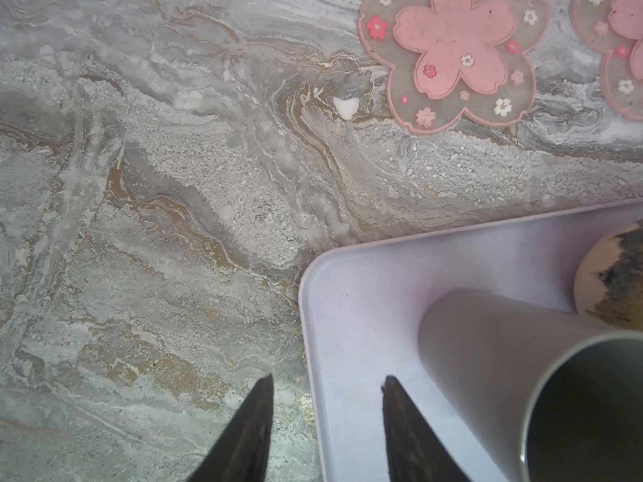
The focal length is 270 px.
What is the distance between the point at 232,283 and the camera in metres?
0.219

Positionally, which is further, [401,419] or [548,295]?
[548,295]

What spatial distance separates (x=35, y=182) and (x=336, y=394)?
0.954ft

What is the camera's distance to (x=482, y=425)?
0.121 meters

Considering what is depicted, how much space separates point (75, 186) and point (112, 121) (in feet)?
0.190

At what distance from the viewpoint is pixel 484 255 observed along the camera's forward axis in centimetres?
21.0

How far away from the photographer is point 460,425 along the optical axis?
20.8cm

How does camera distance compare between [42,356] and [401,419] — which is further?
[42,356]

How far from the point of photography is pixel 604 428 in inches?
5.21

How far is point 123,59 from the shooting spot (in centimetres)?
22.6

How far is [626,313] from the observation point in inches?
5.97

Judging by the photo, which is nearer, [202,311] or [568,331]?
[568,331]

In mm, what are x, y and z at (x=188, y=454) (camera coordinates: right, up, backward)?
(-104, -155, -217)

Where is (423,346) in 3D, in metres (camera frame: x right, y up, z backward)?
(0.076, -0.073, -0.201)

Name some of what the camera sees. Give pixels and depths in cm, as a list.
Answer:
- dark grey cup (488, 354): 12.7 cm

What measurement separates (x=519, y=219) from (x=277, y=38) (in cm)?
23.4

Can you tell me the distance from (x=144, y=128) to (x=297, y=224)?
0.478 feet

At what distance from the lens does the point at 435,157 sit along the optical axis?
21.6 centimetres
